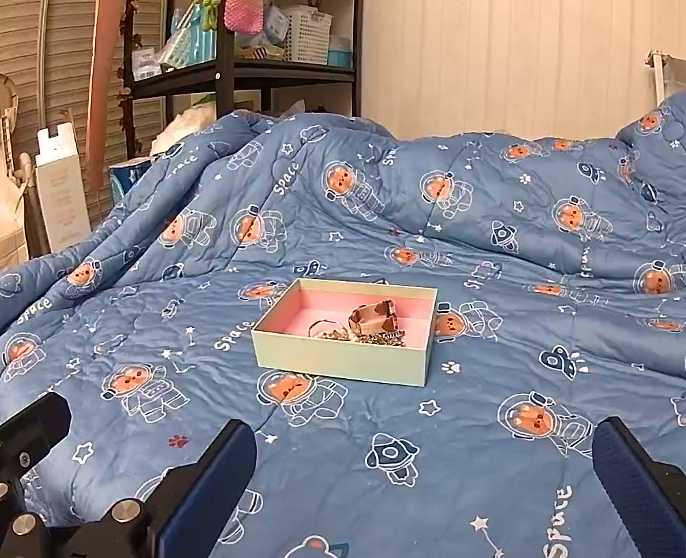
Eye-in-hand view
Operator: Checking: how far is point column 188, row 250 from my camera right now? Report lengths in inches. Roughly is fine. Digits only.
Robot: 29
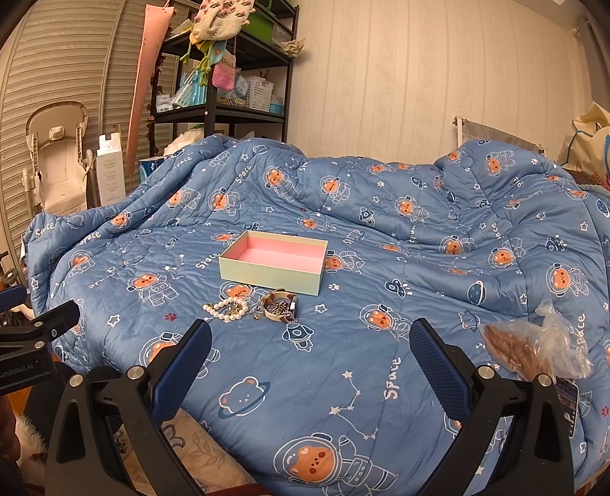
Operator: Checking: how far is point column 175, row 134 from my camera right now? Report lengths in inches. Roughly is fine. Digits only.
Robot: 75
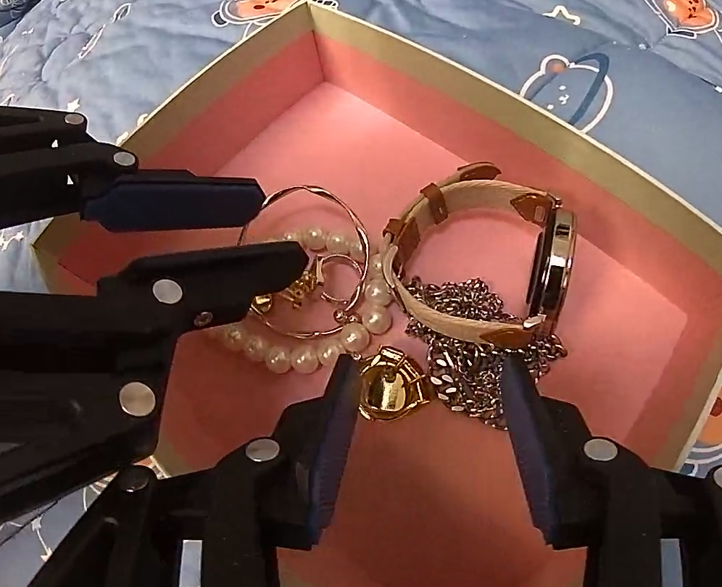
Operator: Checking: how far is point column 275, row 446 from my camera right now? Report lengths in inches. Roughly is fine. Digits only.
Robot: 3
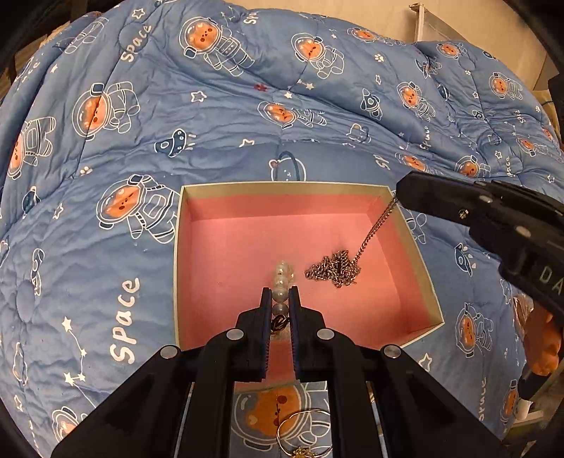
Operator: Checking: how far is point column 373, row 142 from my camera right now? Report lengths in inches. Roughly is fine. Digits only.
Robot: 14
